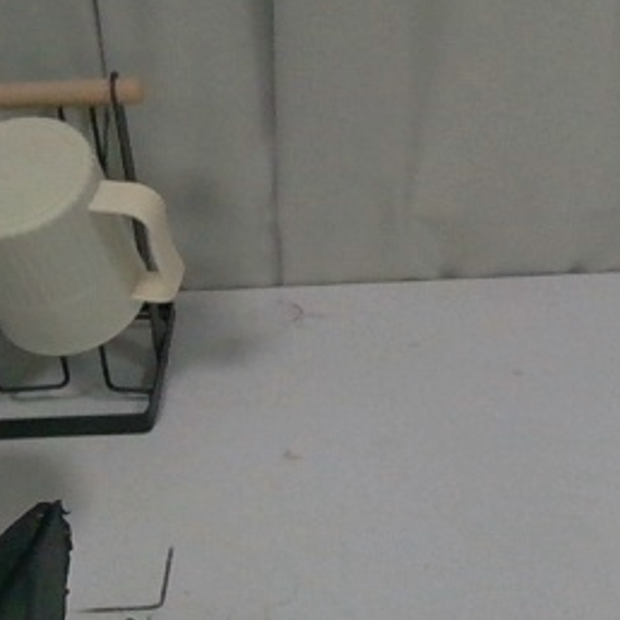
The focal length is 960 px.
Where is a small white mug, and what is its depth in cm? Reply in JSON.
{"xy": [34, 219], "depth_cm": 42.5}
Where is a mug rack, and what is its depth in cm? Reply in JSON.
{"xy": [97, 102], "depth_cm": 48.7}
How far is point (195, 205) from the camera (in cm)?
61.2
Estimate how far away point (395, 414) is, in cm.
54.1
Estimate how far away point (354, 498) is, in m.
0.481
